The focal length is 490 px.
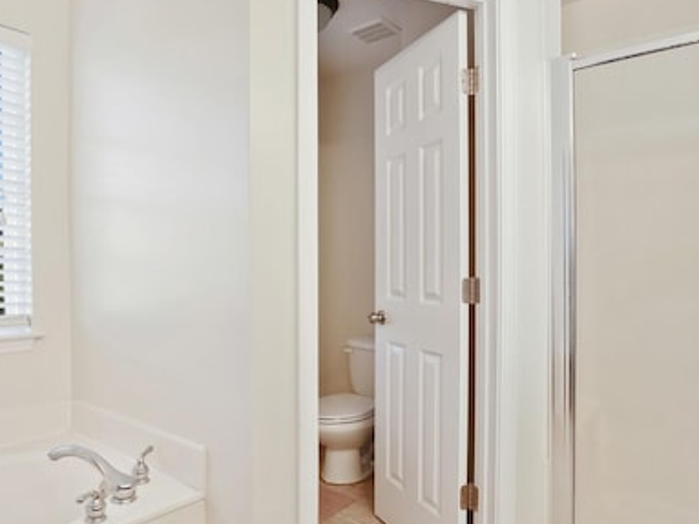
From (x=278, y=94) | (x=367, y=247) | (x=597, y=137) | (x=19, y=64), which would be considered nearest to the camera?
(x=278, y=94)

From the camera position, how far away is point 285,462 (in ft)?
4.62

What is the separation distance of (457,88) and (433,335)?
0.89 m

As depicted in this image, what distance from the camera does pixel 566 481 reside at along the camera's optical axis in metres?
1.71

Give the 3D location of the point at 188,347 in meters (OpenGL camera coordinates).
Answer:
(-0.54, -0.28, -1.59)

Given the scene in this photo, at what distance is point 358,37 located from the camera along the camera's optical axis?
2.65 m

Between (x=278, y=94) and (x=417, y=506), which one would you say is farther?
(x=417, y=506)

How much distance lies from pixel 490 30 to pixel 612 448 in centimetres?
146

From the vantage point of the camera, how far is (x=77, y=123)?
2.09m

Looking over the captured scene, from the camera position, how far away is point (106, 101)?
1.95 meters

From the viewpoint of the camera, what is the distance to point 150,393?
1.74 m

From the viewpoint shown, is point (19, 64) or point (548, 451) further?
point (19, 64)

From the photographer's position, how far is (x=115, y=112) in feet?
6.25

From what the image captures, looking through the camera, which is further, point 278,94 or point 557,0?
point 557,0

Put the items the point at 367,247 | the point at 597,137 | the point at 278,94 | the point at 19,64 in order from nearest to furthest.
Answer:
1. the point at 278,94
2. the point at 597,137
3. the point at 19,64
4. the point at 367,247

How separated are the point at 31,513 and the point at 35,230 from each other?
3.72 ft

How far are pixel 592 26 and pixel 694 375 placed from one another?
1610 millimetres

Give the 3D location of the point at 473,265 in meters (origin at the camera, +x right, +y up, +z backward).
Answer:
(0.44, -0.02, -1.80)

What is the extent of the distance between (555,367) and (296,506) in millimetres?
984

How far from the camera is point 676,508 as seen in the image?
5.21 feet

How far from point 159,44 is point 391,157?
1008 millimetres

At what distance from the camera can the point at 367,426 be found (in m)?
2.61

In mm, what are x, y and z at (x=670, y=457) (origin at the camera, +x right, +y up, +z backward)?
(1016, -624, -1605)
